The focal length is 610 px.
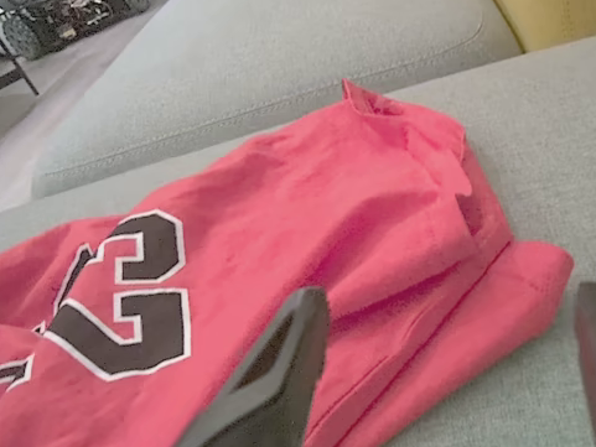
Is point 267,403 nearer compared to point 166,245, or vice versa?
point 267,403

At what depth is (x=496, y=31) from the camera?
24.50 inches

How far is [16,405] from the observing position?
243mm

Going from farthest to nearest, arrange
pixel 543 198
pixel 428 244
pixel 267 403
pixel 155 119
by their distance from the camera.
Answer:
pixel 155 119
pixel 543 198
pixel 428 244
pixel 267 403

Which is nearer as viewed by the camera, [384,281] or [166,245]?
[384,281]

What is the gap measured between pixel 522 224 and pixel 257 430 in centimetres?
20.2

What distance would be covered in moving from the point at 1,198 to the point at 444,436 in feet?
5.865

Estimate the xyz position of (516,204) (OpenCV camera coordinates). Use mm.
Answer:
(99, -9, 267)

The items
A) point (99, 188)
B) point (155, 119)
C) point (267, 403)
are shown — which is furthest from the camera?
point (155, 119)

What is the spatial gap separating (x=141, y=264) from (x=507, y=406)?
17.7cm

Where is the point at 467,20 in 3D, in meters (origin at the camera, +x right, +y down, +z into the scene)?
(0.177, -0.215, 0.633)

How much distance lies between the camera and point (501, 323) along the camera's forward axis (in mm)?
199

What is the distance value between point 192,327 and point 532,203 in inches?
6.12

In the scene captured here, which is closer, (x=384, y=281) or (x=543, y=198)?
(x=384, y=281)

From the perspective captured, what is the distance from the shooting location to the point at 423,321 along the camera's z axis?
209 mm

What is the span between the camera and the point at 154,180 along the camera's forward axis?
472mm

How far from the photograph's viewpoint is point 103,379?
249 mm

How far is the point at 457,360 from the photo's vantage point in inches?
7.84

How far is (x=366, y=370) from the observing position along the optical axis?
0.204m

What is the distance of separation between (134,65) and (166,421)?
70.4 cm

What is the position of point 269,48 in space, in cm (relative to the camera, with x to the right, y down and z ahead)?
(-2.7, -19.0, 70.2)

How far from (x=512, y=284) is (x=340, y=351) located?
0.065 metres

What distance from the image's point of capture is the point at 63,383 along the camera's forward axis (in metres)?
0.247
